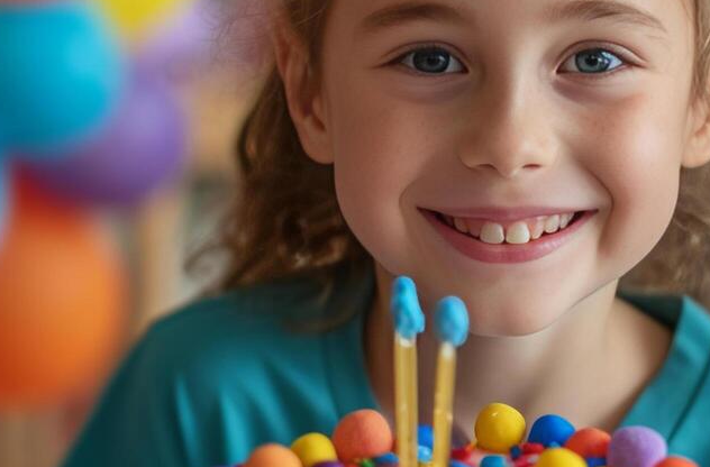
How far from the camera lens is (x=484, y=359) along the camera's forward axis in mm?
914

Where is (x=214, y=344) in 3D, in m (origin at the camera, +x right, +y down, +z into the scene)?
(-0.08, 0.07, 1.07)

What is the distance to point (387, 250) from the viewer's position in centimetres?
85

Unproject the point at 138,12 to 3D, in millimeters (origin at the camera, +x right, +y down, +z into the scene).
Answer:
(-310, -318, 2599)

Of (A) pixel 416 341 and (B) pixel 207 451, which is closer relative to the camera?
(A) pixel 416 341

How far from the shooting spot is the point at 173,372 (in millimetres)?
1085

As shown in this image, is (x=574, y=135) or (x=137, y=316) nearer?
(x=574, y=135)

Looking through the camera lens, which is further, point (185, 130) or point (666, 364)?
point (185, 130)

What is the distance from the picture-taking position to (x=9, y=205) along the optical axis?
8.25 feet

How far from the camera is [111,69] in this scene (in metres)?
2.39

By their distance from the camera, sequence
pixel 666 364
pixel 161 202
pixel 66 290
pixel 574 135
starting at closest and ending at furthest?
pixel 574 135 → pixel 666 364 → pixel 66 290 → pixel 161 202

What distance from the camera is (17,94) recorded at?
2261 millimetres

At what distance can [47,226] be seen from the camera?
2564 mm

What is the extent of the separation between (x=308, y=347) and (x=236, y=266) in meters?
0.15

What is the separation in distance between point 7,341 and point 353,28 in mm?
1736

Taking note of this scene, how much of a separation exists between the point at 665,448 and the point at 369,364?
23 centimetres

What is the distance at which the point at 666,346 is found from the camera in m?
0.97

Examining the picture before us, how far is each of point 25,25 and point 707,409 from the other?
1.46 meters

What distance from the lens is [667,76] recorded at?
824mm

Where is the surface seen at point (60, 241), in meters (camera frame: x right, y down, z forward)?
(-0.42, 0.01, 2.57)

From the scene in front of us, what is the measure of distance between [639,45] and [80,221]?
1913 millimetres

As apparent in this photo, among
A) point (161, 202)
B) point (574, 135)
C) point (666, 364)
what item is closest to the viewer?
point (574, 135)

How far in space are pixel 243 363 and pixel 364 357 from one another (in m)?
0.09
